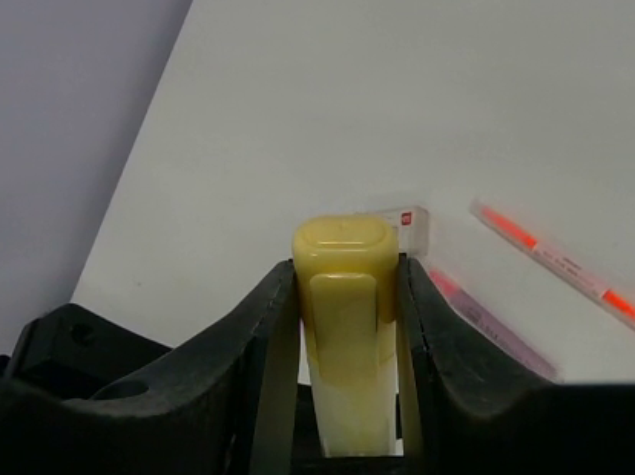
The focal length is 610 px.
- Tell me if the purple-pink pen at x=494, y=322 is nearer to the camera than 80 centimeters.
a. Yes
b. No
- a.
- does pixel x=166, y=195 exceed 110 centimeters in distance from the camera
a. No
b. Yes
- a.
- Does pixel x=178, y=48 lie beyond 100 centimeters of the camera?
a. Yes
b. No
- b.
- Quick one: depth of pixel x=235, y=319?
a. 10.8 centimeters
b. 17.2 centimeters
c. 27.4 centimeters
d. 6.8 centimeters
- a.
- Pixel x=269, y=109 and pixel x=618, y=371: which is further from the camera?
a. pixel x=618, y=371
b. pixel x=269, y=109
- b.
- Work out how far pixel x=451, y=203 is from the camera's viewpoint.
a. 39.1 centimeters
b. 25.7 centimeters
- a.
